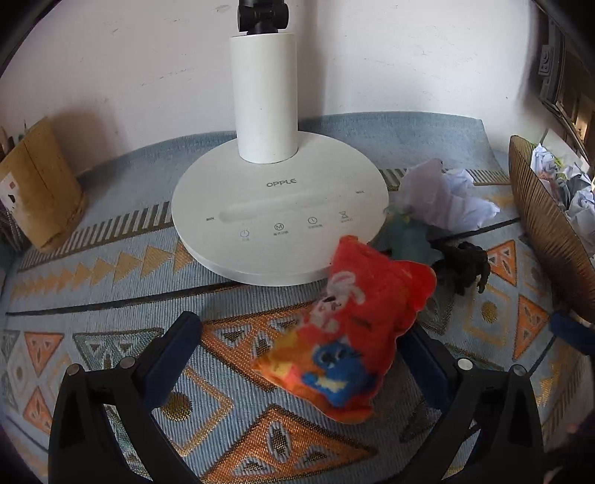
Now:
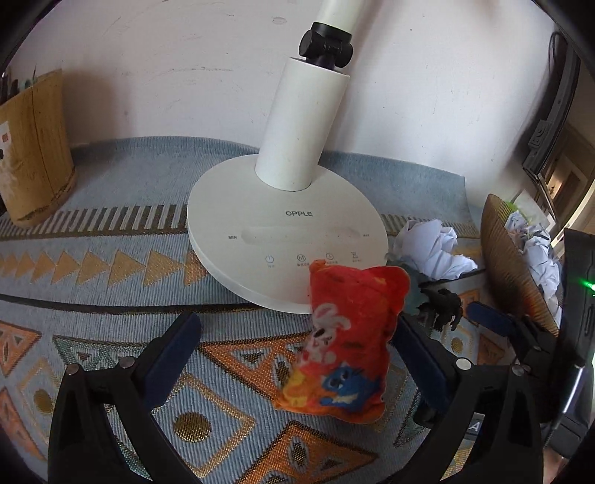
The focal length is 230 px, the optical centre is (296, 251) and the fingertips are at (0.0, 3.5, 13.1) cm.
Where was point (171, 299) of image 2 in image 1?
[163, 287]
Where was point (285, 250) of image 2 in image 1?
[263, 221]
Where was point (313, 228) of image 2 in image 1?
[296, 194]
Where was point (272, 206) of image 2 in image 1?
[253, 181]
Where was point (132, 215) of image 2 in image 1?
[133, 219]
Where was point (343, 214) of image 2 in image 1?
[331, 175]
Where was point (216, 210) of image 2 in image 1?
[198, 197]
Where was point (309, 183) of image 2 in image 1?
[295, 151]
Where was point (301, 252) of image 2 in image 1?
[280, 221]
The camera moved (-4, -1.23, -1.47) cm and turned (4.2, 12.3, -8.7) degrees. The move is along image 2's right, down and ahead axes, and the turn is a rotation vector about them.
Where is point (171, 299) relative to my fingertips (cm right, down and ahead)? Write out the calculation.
Match in image 1: (163, 287)
Lens distortion: too large to triangulate
Depth by eye: about 12.1 cm
Right of the camera: about -7.4 cm
Down from the camera: about 2.9 cm
From the fingertips = (right, down, depth) - fingertips = (-7.4, 2.9, 12.1) - (0.0, 3.5, 13.1) = (-7.4, -0.6, -1.0) cm
If I closed now, would that point be between the fingertips? no
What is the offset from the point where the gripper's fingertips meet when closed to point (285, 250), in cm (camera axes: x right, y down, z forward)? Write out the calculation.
Match in image 1: (263, 221)
Lens distortion: small
With the camera's turn undone = (263, 221) rotated by (-4.2, -12.3, 8.7) degrees = (215, 228)
Parallax in x = 215 - 285 = -70 px
Pixels from centre = 215 - 296 = -81 px
Depth = (focal length * move right - pixels from centre * move ahead) / parallax = (230 * (-4) - (-81) * (-1.47)) / (-70) = (-920 - 119.07) / (-70) = -1039.07 / (-70) = 14.8 cm
Right of the camera = (x - centre x) * depth / focal length = (285 - 296) * 14.8 / 230 = -0.7 cm
Down from the camera = (y - centre y) * depth / focal length = (250 - 251) * 14.8 / 230 = -0.1 cm
From the fingertips = (right, down, depth) - fingertips = (-0.7, -0.1, 14.8) - (0.0, 3.5, 13.1) = (-0.7, -3.6, 1.7) cm
If I closed now, would that point be between the fingertips? no
